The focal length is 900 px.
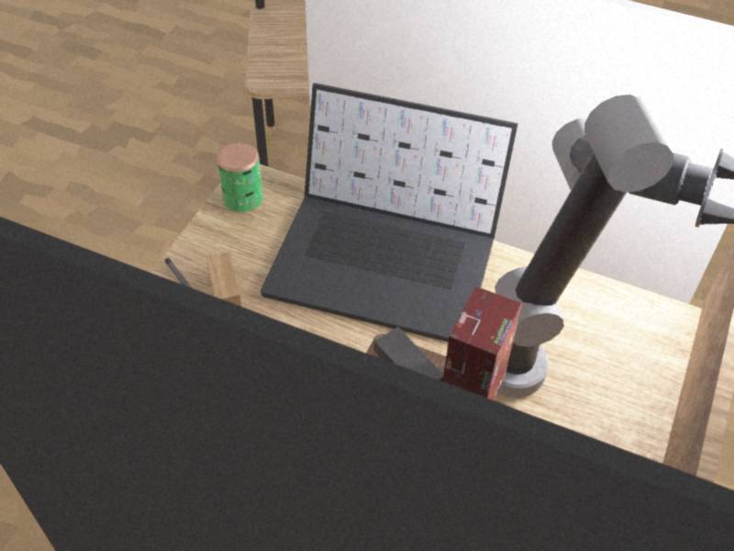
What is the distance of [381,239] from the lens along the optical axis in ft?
5.237

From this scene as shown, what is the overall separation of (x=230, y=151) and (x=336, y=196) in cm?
20.7

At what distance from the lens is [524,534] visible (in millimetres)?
808

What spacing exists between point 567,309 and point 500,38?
54.0 cm

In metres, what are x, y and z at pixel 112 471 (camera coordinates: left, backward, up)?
(0.327, -1.152, -0.252)

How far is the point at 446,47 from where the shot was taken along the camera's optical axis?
1756 millimetres

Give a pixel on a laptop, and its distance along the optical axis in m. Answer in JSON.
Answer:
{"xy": [394, 211], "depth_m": 1.626}

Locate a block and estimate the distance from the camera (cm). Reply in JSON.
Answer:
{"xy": [223, 277], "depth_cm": 149.1}

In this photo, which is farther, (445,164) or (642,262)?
(642,262)

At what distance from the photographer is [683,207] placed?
1.796m

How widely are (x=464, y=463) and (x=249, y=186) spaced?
0.946 meters

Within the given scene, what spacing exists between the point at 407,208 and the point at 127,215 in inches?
55.34

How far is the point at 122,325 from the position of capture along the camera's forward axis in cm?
84.0

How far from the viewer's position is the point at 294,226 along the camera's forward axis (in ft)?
5.291

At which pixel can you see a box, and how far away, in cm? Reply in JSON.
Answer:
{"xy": [482, 342], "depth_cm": 107.0}

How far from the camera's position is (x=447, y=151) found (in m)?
1.540

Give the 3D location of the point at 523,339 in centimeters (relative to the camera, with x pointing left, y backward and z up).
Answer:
(-22.6, -129.1, -9.2)

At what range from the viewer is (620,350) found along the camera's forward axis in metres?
1.464

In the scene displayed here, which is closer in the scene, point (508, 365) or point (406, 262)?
point (508, 365)

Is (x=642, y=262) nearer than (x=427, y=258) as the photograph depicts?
No

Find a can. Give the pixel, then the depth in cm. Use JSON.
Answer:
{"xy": [239, 177], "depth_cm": 157.7}
